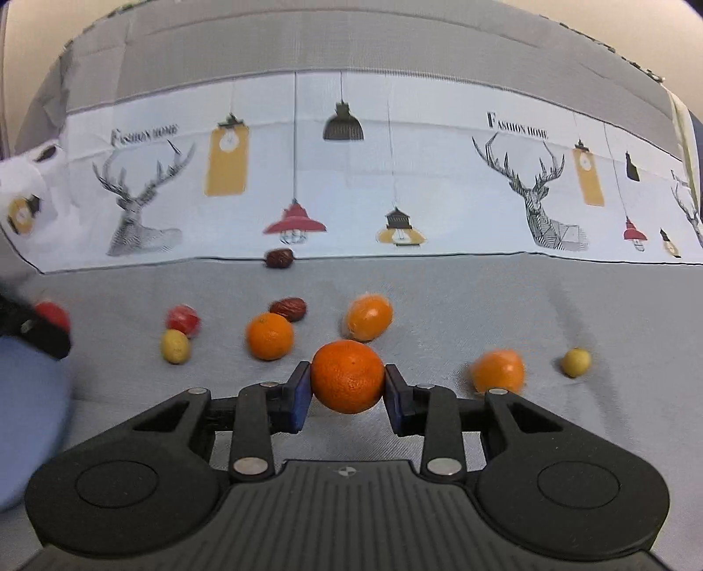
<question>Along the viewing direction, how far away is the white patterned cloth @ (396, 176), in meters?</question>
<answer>~0.434 m</answer>
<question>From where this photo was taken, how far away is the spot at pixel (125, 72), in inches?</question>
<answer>~14.2 in</answer>
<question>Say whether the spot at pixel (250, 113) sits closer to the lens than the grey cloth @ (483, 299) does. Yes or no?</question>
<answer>no</answer>
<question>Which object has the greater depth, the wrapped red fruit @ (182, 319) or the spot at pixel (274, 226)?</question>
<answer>the spot at pixel (274, 226)</answer>
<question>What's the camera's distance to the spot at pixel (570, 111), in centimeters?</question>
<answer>~44.6 cm</answer>
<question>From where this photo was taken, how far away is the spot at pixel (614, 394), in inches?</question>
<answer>~7.9 in</answer>
